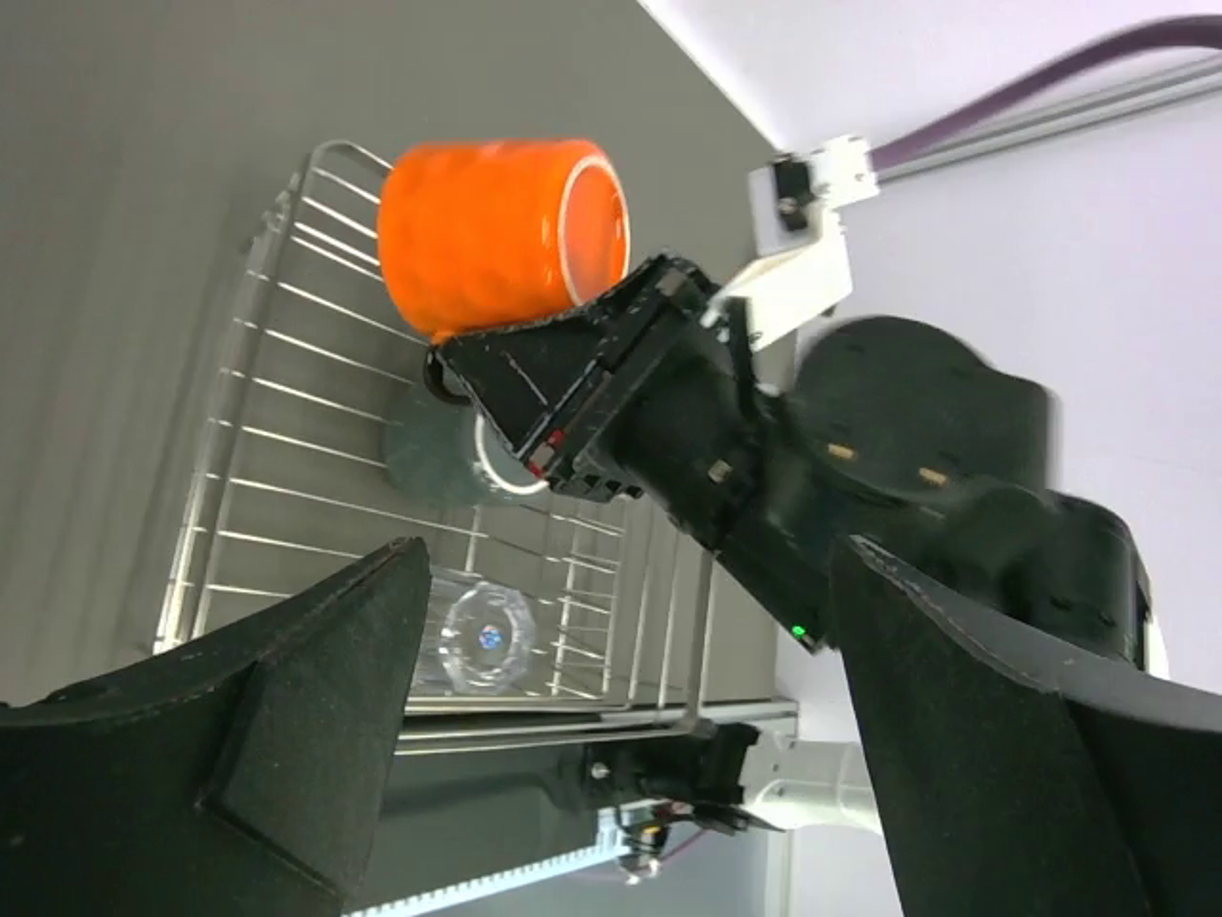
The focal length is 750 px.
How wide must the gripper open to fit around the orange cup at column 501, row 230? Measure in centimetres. 10.9 cm
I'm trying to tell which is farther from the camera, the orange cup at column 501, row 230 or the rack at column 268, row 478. the rack
